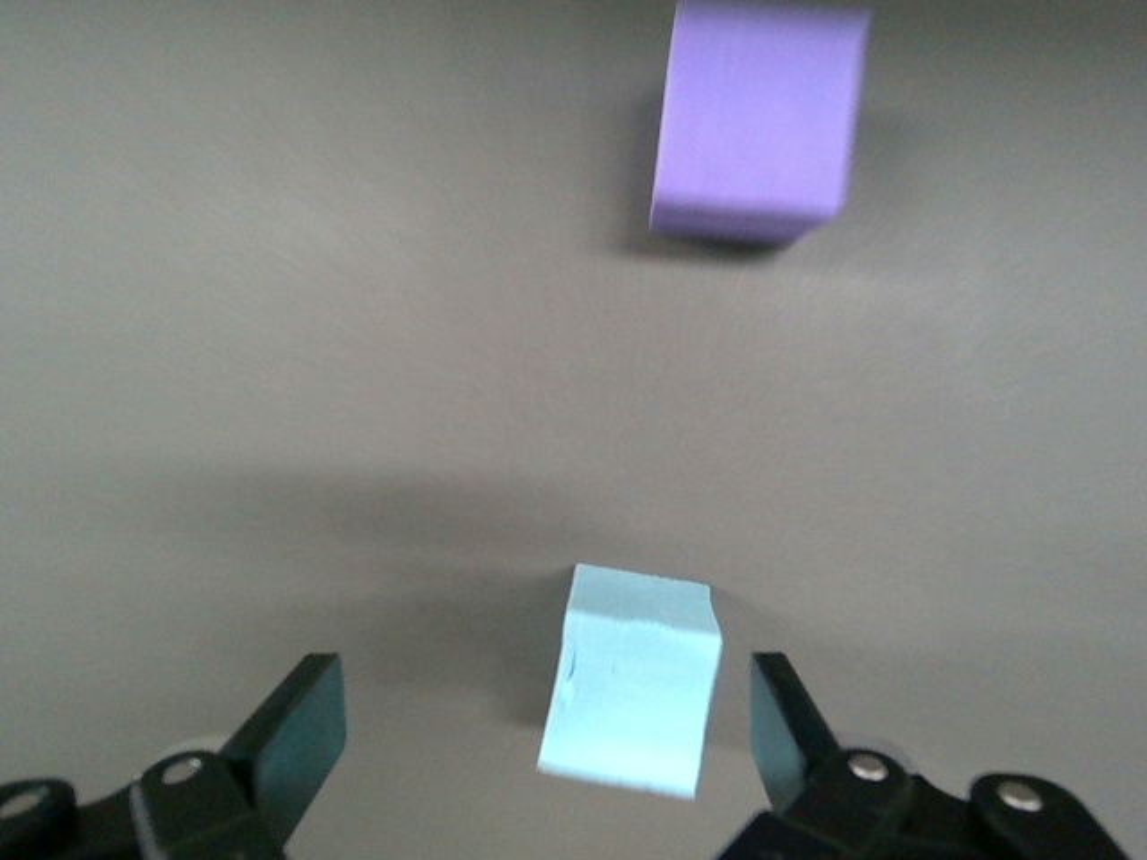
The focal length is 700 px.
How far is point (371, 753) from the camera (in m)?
0.327
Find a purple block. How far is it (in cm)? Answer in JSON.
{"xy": [760, 119], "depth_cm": 23.6}
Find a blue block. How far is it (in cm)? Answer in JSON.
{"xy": [631, 697], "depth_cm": 23.8}
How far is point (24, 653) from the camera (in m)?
0.331
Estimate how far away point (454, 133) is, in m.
0.292
